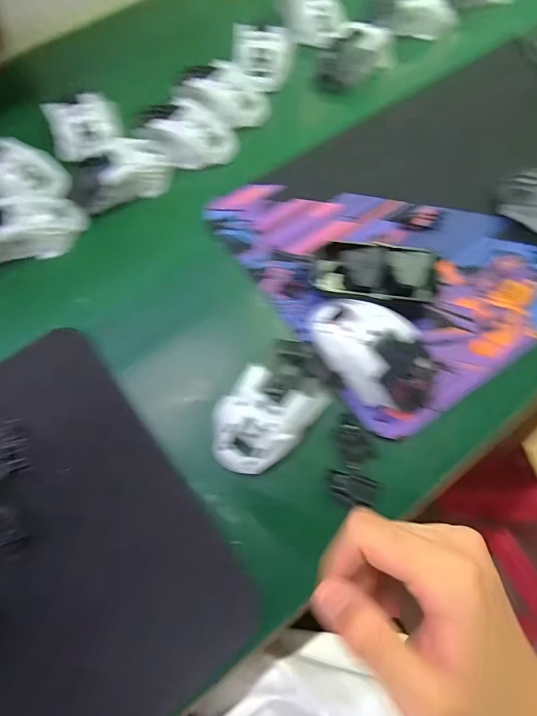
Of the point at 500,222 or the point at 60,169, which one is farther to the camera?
the point at 60,169

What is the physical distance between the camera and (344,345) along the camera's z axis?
33.3 cm

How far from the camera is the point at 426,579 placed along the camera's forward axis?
0.580 ft

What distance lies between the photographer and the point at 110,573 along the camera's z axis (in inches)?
12.71

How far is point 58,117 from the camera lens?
0.432 metres

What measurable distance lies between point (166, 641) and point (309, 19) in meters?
0.697

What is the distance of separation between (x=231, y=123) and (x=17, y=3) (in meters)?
0.374

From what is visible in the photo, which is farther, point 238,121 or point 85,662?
point 238,121

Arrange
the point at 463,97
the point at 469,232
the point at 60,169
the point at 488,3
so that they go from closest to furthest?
the point at 469,232 < the point at 60,169 < the point at 463,97 < the point at 488,3

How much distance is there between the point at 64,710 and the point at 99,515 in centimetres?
12.9

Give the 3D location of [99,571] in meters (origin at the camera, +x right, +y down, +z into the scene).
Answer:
(-0.133, 0.169, 0.317)

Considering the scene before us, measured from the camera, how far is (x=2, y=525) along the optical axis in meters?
0.308

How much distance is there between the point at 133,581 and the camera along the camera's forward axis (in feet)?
1.099

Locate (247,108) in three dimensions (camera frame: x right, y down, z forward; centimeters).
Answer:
(-2.4, -28.7, 46.0)

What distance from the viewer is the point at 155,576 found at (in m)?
0.348

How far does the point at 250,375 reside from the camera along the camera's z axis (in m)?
0.315

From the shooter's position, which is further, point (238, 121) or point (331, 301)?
point (238, 121)

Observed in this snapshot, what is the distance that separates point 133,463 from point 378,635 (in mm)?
239

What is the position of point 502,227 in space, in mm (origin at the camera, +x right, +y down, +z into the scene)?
(233, -130, 398)

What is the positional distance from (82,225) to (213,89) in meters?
0.212

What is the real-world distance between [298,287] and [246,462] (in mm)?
165

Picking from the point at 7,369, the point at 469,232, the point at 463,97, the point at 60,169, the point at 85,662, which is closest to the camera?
the point at 85,662

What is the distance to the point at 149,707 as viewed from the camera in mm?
314
